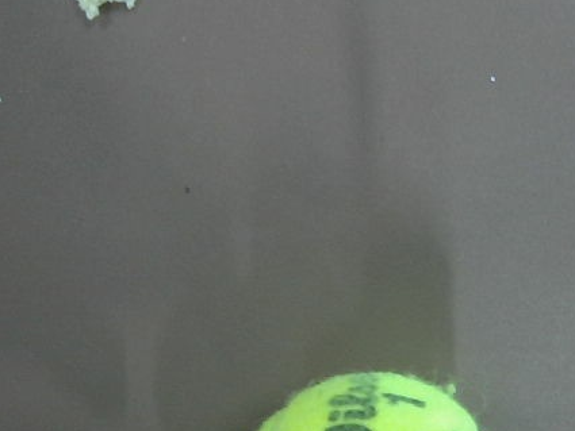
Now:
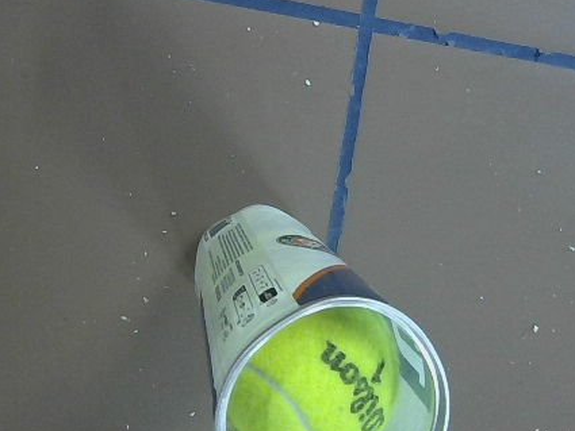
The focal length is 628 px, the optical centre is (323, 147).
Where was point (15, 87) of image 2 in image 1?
out of view
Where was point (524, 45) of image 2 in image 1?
out of view
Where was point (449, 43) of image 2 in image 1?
out of view
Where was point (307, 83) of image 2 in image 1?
out of view
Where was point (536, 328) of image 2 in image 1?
out of view
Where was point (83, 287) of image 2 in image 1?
out of view
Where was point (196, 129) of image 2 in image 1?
out of view
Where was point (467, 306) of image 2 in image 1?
out of view
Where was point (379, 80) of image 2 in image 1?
out of view
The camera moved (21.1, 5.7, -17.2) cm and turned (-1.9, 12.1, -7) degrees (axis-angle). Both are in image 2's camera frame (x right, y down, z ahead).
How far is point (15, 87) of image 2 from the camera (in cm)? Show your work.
In image 1: out of view, so can't triangulate
Depth ≈ 36.2 cm
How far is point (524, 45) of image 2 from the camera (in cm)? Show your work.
In image 1: out of view, so can't triangulate
Depth ≈ 43.5 cm
